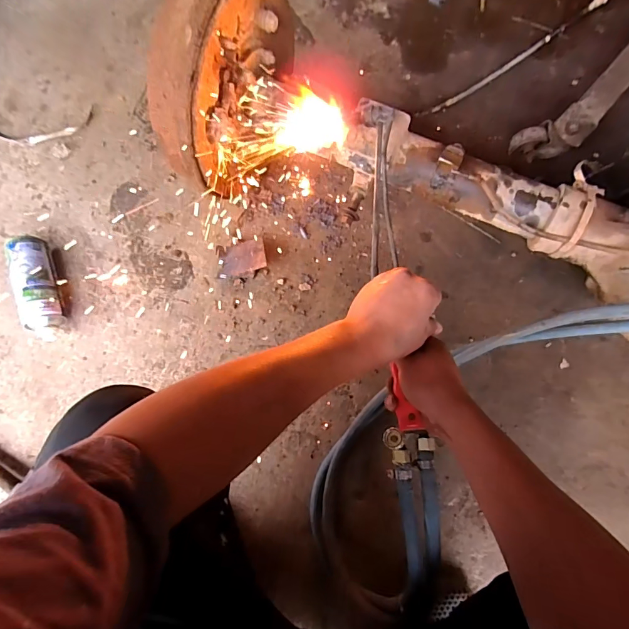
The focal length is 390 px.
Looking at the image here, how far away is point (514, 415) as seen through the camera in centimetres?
65.9

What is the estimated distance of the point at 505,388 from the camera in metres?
0.672

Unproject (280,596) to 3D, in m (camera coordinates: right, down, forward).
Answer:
(-0.057, 0.475, 0.625)

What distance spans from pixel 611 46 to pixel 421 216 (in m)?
0.508

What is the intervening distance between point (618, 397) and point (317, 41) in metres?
0.889

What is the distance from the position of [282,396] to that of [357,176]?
434mm

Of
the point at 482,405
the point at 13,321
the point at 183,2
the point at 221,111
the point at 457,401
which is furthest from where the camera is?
the point at 13,321

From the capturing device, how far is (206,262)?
76.8cm

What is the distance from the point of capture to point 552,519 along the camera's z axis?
0.961 feet

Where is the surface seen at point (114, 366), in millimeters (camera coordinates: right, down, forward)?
(-360, 99, 732)

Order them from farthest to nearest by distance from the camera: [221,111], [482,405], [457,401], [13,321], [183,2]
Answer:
[13,321]
[482,405]
[221,111]
[183,2]
[457,401]

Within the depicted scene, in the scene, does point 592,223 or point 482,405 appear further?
point 482,405

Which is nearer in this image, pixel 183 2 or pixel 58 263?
pixel 183 2

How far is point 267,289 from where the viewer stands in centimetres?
74.9

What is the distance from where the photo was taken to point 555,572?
27.0 cm

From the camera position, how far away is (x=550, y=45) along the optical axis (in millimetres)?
810

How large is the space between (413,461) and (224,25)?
1.891 ft

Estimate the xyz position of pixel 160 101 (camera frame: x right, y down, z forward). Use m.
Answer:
(-0.197, -0.271, 0.551)

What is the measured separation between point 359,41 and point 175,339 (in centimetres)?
69.7

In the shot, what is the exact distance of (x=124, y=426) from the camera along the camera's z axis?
0.270m

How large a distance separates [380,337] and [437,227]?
454 mm

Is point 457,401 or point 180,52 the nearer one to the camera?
point 457,401

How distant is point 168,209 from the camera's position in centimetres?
80.2
